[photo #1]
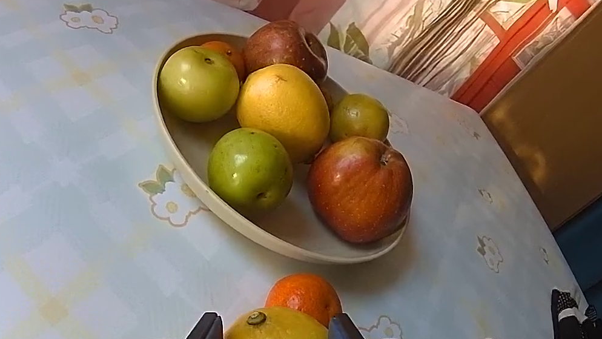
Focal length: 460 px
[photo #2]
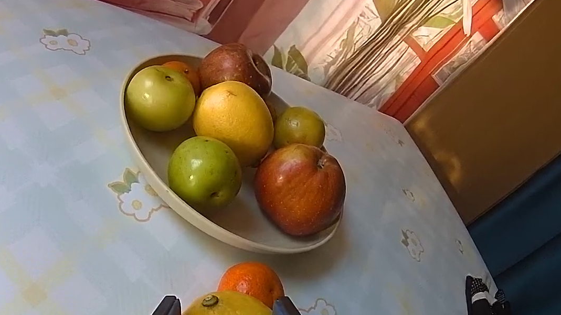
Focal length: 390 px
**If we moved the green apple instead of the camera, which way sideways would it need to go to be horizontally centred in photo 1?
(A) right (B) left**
A

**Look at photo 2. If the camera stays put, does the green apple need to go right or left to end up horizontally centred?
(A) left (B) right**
B

